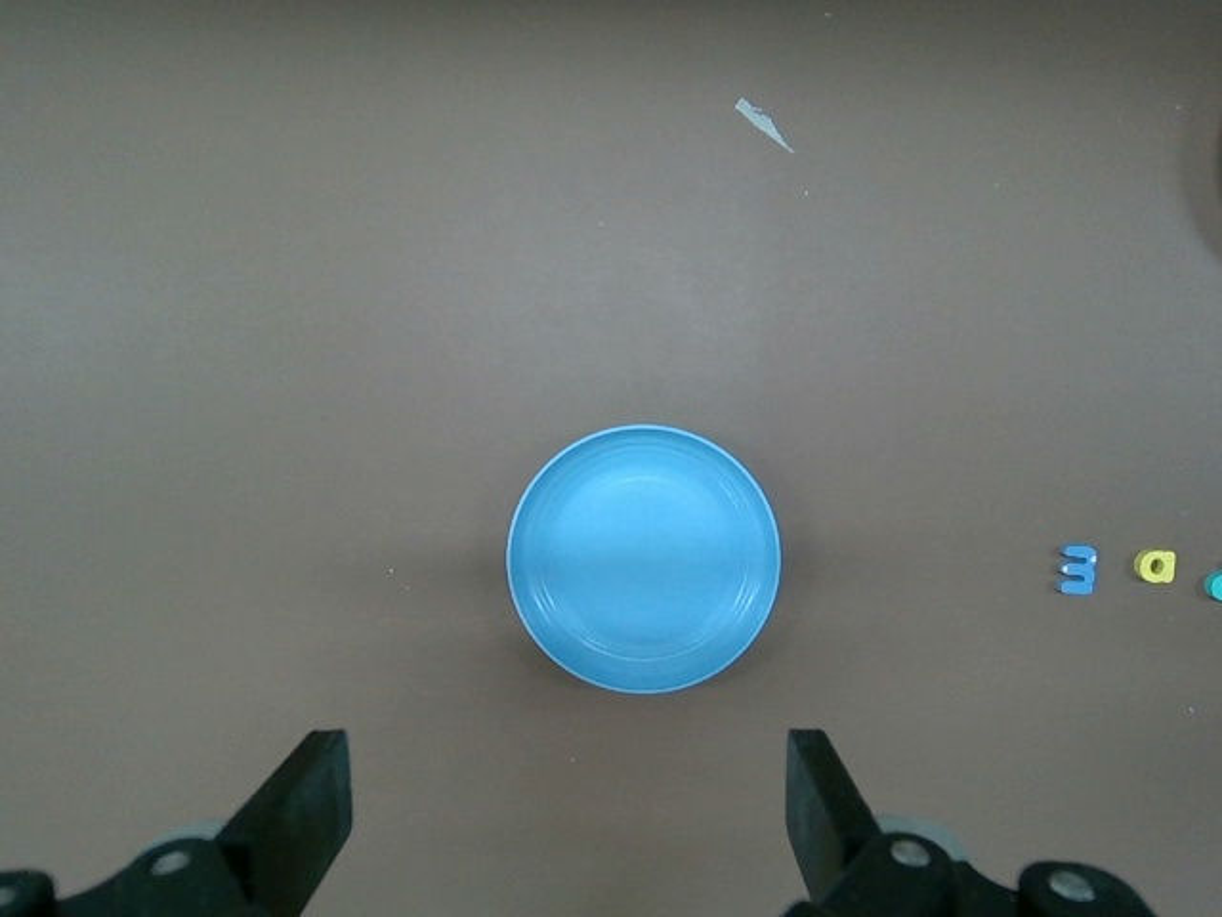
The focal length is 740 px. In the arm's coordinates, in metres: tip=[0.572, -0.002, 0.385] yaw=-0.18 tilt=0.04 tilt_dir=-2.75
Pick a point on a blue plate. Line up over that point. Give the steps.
Blue plate: pixel (644, 558)
Where the gripper would land: (622, 493)
Error right in the picture ≈ 0.016 m
Error up in the picture ≈ -0.050 m
Picture right, in the arm's axes = (cos(yaw), sin(yaw)) = (cos(-0.18), sin(-0.18)) = (0.984, -0.179)
Picture up, in the arm's axes = (-sin(yaw), cos(yaw)) = (0.179, 0.984)
Move = error right × picture right + error up × picture up = 0.016 × (0.984, -0.179) + (-0.050) × (0.179, 0.984) = (0.007, -0.052) m
New position = tip + move = (0.572, -0.002) + (0.007, -0.052) = (0.579, -0.054) m
Distance to move = √(0.007² + (-0.052)²) = 0.052 m
Lined up before moving (within 0.02 m)? 0.052 ≥ 0.02, so no
